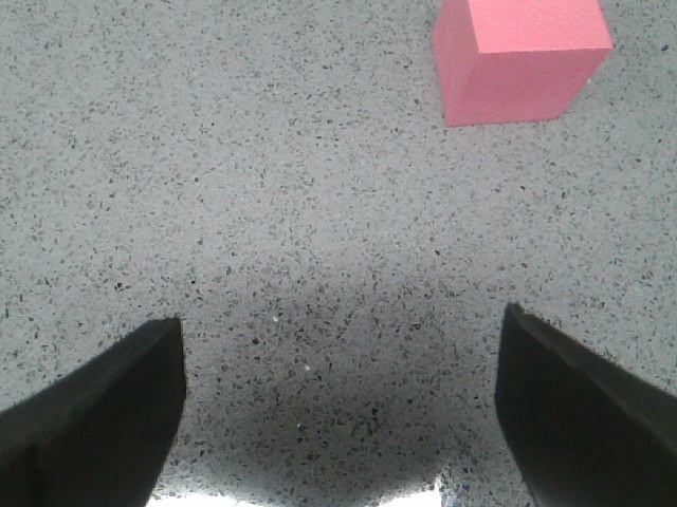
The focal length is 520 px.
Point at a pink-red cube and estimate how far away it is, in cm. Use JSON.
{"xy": [515, 58], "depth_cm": 22.5}
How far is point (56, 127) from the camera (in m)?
0.264
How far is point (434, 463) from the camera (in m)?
0.215
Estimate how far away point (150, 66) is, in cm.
27.8
